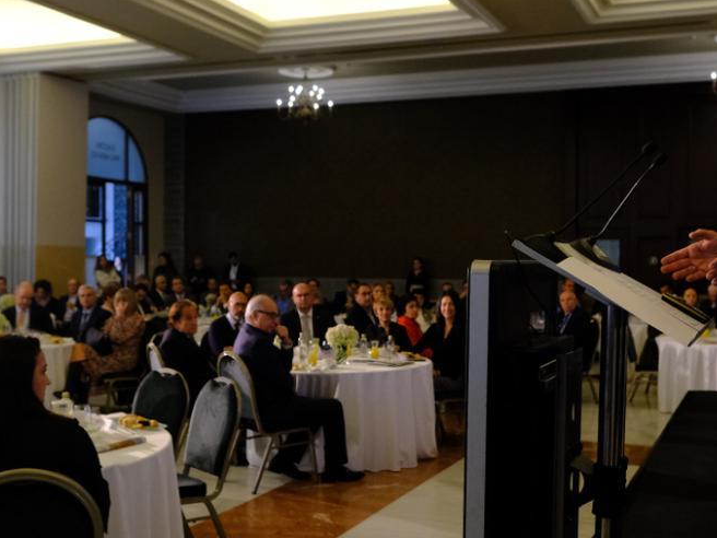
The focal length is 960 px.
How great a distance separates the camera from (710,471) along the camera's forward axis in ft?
19.2

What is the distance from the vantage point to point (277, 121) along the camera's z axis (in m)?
16.9

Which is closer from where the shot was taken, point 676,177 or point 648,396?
point 648,396

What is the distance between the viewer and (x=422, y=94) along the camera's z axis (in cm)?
1574

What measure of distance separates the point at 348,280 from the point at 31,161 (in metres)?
5.65

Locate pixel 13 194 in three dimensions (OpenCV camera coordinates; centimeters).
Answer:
(-451, -97, 1287)

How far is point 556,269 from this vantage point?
5.80 ft

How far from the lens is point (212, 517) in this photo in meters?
4.39

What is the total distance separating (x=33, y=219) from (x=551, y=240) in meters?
11.8

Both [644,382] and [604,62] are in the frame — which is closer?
[644,382]

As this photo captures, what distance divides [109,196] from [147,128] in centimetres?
147

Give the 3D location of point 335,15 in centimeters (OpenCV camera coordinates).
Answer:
(-26, -283, 1089)

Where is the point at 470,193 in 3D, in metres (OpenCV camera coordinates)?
(1.84, -1.24, 15.62)

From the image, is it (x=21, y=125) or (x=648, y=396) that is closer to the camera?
(x=648, y=396)

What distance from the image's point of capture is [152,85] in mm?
16392

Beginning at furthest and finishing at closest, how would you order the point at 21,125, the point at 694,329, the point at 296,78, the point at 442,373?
the point at 296,78 > the point at 21,125 > the point at 442,373 > the point at 694,329

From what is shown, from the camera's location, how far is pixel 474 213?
15.6 metres

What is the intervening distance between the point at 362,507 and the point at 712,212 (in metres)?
10.3

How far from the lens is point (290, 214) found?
16867 mm

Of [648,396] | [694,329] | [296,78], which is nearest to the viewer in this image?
[694,329]

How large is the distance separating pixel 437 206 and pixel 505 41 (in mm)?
5263

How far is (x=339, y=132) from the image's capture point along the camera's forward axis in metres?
16.5

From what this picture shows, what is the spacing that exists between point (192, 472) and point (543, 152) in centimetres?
1007
